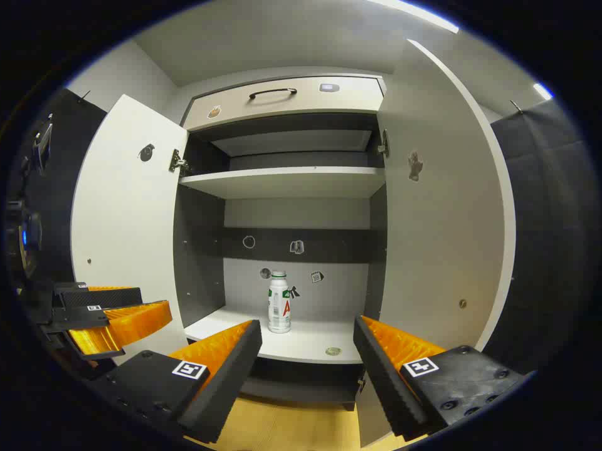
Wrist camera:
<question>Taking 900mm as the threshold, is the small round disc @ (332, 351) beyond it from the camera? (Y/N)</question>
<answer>N.</answer>
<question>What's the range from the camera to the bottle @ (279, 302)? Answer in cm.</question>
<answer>Roughly 47cm from the viewpoint.</answer>
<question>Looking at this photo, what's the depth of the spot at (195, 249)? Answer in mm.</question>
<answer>I'd estimate 497mm.</answer>
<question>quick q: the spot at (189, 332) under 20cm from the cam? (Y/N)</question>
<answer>N.</answer>
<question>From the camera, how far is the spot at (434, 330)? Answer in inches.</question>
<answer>6in from the camera.</answer>
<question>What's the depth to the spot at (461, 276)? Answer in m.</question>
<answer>The camera is 0.12m from the spot at (461, 276).</answer>
